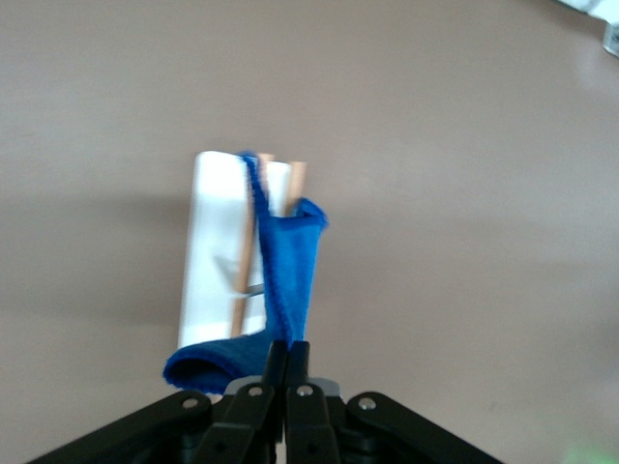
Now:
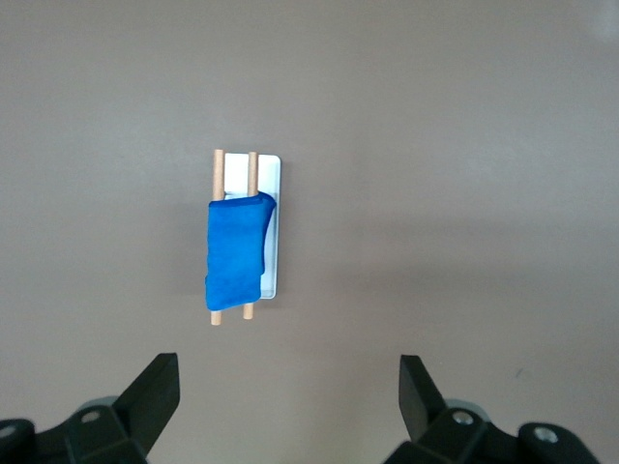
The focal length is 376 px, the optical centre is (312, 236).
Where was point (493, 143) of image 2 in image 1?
[501, 177]
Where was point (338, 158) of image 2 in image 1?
[358, 174]
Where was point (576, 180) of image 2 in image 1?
[554, 220]
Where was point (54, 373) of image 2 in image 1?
out of view
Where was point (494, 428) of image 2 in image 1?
on the gripper
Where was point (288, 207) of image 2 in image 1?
hidden
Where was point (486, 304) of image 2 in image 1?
[476, 341]
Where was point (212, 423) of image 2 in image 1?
out of view
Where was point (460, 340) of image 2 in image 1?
[452, 382]
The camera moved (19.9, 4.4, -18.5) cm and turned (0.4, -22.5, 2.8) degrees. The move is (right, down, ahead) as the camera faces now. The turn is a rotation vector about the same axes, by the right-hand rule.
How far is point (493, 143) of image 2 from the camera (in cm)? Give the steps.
Match in image 1: (501, 177)
Lens distortion: small
Without the rotation = (501, 177) rotated by (-0.4, 22.5, -2.8) degrees = (742, 142)
Shift in x = 742 - 493 = 249 px
Pixels from centre = 742 - 312 = 430 px
Depth = (focal length · move right - pixels from centre · move ahead) / shift = (376 · 19.9 - 430 · (-18.5)) / 249 = (7482.4 - (-7955)) / 249 = 15437.4 / 249 = 62.0 cm
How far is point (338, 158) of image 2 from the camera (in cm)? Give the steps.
Match in image 1: (358, 174)
Lens distortion: small
Without the rotation = (358, 174) rotated by (-0.4, 22.5, -2.8) degrees = (521, 162)
Shift in x = 521 - 338 = 183 px
Pixels from centre = 521 - 312 = 209 px
Depth = (focal length · move right - pixels from centre · move ahead) / shift = (376 · 19.9 - 209 · (-18.5)) / 183 = (7482.4 - (-3866.5)) / 183 = 11348.9 / 183 = 62.0 cm
